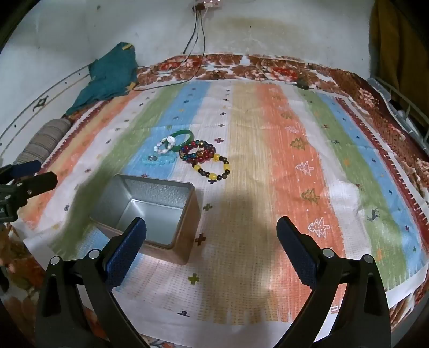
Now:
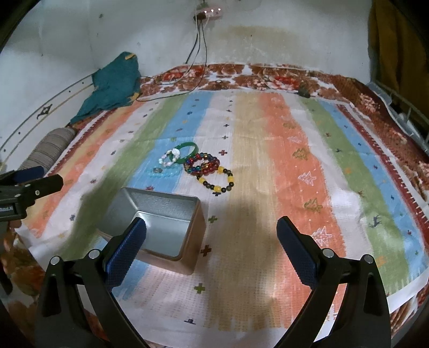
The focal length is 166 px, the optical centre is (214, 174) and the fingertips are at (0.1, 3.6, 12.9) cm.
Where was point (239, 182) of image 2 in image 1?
[235, 170]
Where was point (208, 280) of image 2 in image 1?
[202, 270]
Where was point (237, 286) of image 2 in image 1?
[233, 277]
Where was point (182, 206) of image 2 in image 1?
[177, 193]
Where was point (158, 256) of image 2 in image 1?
[151, 245]
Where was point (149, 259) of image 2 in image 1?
[142, 248]
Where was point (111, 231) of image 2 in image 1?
[105, 220]
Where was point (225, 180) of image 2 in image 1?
[221, 168]
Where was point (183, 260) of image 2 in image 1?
[176, 249]
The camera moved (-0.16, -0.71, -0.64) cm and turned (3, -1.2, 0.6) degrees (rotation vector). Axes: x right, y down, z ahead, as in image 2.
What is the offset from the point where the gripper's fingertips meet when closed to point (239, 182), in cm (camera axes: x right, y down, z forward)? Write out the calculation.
Same point in image 1: (235, 170)
Lens distortion: small
Corrected for the turn = (235, 170) rotated by (-3, 1.2, -0.6) degrees = (239, 178)
Shift in y = 178 − 182 = -4 px, too small to triangulate
Estimated depth ≈ 31.7 cm
Right of the camera ≈ 4.9 cm
Down from the camera ≈ 1.4 cm
Offset = (right, down, depth) − fingertips = (4.9, 1.4, 31.7) − (0.1, 3.6, 12.9) = (4.8, -2.2, 18.8) cm
Between the fingers? no
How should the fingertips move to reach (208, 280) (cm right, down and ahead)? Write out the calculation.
Same point in image 1: (202, 270)
Lens distortion: too large to triangulate
Estimated depth ≈ 19.0 cm
Right of the camera ≈ -0.8 cm
Down from the camera ≈ 14.2 cm
Offset = (right, down, depth) − fingertips = (-0.8, 14.2, 19.0) − (0.1, 3.6, 12.9) = (-0.9, 10.6, 6.1) cm
Between the fingers? no
